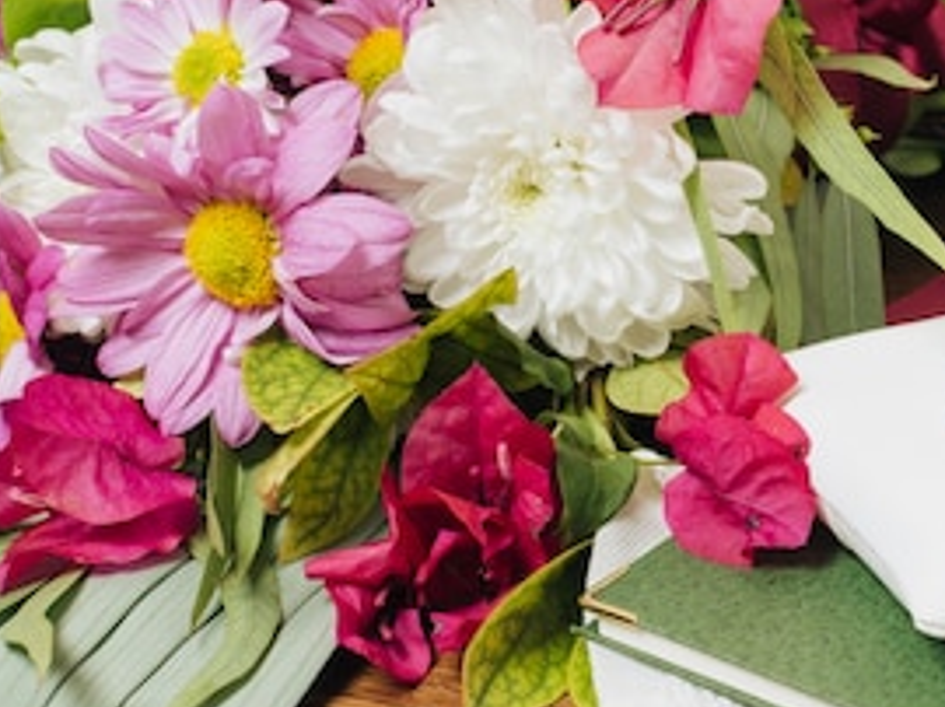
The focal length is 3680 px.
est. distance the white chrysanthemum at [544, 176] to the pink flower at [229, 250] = 6.8 centimeters.
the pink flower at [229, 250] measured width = 7.3 centimeters.
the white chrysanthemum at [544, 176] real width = 8.3 centimeters.
